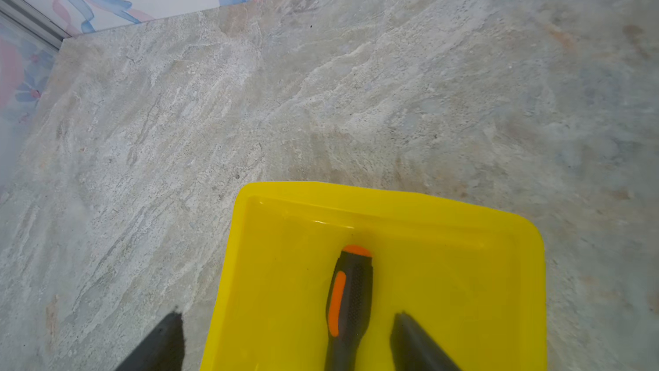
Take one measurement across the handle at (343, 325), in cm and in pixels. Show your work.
True size ≈ 2.7 cm
Endpoints: (327, 324), (367, 328)
Size in pixels = √((367 - 327)² + (328 - 324)²) = 40 px
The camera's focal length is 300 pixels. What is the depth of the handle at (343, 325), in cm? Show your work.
Distance = focal length · true size / size in pixels = 300 · 2.7 / 40 = 20.2 cm
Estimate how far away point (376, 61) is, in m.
0.292
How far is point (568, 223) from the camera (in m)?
0.201
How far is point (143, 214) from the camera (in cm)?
33.8
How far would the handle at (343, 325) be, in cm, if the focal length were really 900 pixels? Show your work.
Distance = focal length · true size / size in pixels = 900 · 2.7 / 40 = 60.8 cm
